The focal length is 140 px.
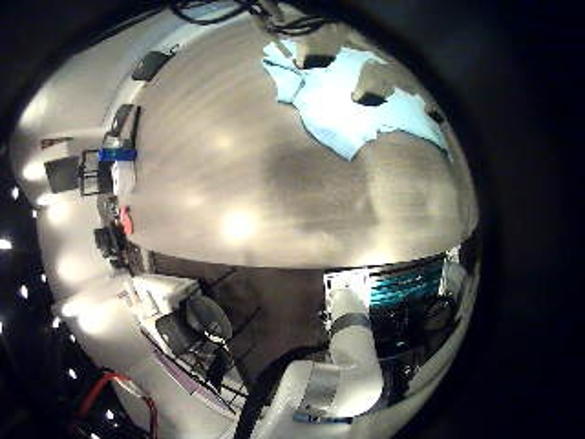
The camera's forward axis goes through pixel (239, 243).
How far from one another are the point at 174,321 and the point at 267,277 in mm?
980

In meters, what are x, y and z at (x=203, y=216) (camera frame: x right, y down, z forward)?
(-0.105, -0.082, 0.406)

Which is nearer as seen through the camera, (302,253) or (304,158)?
(304,158)

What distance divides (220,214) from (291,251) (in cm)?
21.0

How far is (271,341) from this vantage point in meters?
1.459

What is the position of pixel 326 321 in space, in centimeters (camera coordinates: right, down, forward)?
(29.3, 25.9, 36.7)

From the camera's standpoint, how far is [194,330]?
1.241 m

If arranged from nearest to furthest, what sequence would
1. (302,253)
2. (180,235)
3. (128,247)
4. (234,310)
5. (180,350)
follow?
(302,253) → (180,235) → (180,350) → (234,310) → (128,247)

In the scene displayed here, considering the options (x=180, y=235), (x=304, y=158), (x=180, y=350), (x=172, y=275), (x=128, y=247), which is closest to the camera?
(x=304, y=158)

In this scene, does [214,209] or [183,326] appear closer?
[214,209]

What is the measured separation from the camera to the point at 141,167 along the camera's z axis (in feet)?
1.845

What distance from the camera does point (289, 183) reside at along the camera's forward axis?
0.849 feet

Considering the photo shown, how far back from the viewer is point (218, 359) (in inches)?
43.95

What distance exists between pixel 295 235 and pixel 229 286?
1393 millimetres

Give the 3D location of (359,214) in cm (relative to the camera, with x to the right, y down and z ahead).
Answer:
(23.0, -5.4, 20.3)

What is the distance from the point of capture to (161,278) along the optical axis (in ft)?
6.040

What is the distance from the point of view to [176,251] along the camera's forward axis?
53.9cm

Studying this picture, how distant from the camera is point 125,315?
115.37 inches

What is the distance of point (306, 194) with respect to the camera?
248mm

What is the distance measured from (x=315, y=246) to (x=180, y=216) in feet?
1.436

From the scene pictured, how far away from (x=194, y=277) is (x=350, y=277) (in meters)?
1.800

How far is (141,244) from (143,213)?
22.8 cm

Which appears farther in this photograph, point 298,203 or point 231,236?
point 231,236
